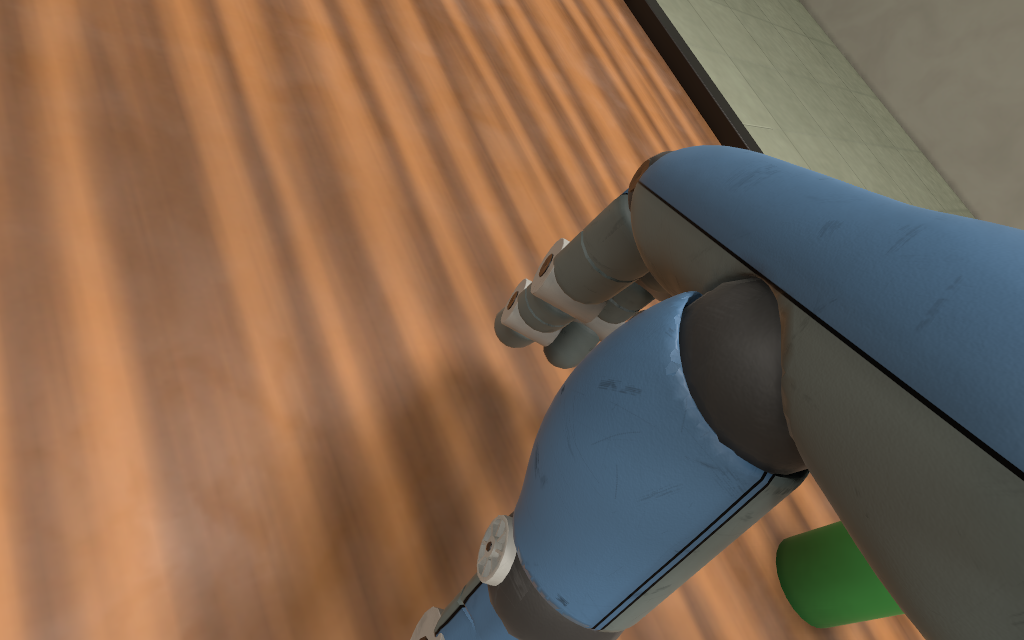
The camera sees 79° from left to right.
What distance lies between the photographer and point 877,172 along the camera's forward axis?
4110mm

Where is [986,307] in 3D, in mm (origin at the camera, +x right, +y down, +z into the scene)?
(60, -2, 78)

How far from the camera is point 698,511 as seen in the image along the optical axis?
0.117 m

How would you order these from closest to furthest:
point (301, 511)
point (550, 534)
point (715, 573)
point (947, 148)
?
point (550, 534) → point (301, 511) → point (715, 573) → point (947, 148)

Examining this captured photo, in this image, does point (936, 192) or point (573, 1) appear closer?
point (573, 1)

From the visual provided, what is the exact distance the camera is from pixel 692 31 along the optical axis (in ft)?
11.910

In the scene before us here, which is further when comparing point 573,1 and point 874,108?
point 874,108

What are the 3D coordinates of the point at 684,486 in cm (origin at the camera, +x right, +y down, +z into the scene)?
(3.2, 3.1, 11.5)

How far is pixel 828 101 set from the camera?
439.3 cm

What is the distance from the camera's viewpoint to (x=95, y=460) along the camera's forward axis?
0.818ft

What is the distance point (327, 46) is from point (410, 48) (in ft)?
0.261

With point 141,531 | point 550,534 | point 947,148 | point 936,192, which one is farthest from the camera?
point 947,148

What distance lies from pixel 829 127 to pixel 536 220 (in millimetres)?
4313

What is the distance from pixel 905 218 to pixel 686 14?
4192 mm

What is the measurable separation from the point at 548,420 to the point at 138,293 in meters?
0.244

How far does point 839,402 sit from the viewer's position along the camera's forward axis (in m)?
0.089

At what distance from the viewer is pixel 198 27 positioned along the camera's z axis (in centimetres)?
40.2

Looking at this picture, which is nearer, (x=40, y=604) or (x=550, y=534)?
(x=550, y=534)

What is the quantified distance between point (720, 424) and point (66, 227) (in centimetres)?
31.3

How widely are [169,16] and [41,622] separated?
35.3 centimetres

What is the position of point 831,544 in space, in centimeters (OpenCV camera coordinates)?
(20.4, 14.3, 39.4)

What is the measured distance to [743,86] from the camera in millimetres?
3595

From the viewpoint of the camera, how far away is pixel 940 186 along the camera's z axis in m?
4.810
